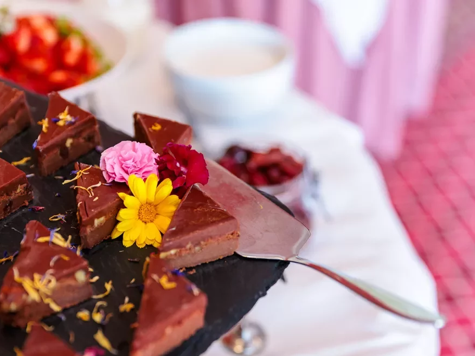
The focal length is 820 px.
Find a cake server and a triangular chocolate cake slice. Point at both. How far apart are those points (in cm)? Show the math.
Cake server: pixel (291, 239), depth ~ 56.9 cm
Triangular chocolate cake slice: pixel (165, 315), depth ~ 50.8 cm
Gap across the image ~ 9.7 cm
Depth gap = 56.9 - 50.8 = 6.1 cm
Distance = sqrt(gap across the image**2 + depth gap**2) = sqrt(9.7**2 + 6.1**2) = 11.5 cm
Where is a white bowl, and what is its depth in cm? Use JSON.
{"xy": [229, 67], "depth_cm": 85.9}
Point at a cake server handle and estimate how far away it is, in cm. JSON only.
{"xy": [378, 296], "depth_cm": 57.1}
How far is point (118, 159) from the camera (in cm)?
58.1
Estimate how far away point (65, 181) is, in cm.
59.6
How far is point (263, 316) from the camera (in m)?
0.690
